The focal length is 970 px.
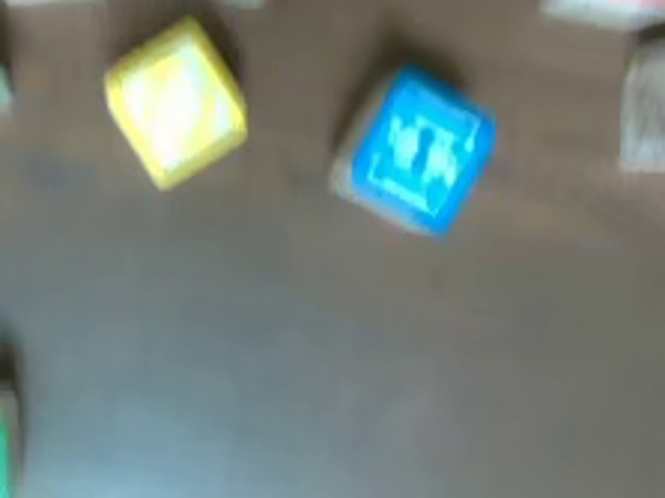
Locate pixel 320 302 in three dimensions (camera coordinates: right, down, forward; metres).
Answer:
(-0.005, 0.016, 0.302)

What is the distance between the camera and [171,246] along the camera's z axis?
0.955 ft

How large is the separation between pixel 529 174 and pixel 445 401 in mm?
73

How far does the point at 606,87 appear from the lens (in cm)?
31.5

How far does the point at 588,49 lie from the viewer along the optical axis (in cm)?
31.3

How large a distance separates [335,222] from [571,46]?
0.284 feet

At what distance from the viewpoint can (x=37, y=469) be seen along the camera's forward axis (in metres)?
0.287

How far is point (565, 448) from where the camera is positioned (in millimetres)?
321

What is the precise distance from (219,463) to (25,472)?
6.0cm

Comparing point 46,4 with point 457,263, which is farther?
point 457,263

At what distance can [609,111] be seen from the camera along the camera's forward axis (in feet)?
1.035

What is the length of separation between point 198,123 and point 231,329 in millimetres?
68

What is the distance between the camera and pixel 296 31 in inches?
11.58

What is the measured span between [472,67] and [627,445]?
12.5 centimetres

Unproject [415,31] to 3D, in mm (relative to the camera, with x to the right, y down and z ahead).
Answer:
(23, -65, 302)

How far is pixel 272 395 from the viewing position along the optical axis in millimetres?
301

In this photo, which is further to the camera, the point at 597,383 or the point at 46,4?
the point at 597,383

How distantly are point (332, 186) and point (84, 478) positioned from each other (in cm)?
11.7

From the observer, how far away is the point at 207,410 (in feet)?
0.974

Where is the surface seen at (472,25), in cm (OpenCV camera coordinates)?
(3.9, -6.6, 30.5)
